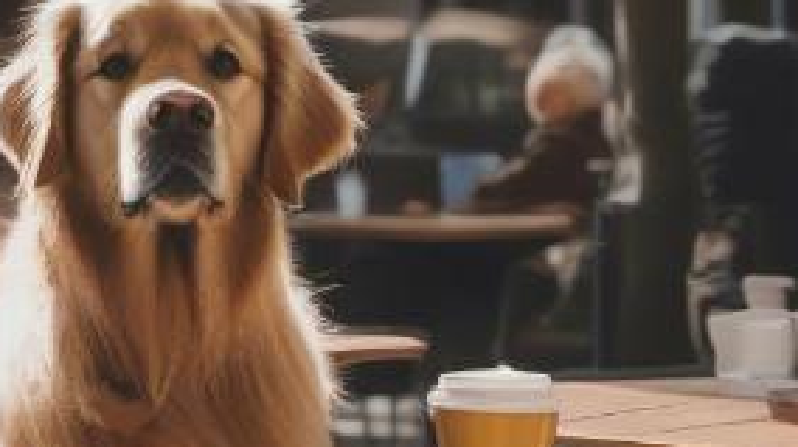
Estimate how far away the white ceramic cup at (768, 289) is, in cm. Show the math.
Edge pixels: (740, 290), (794, 291)
Physical span ≈ 8.4 cm
Span in pixels = √((794 - 740)² + (291 - 290)²) = 54 px
Focal length ≈ 2220 px
Depth = focal length × physical span / span in pixels = 2220 × 8.4 / 54 = 345.3 cm
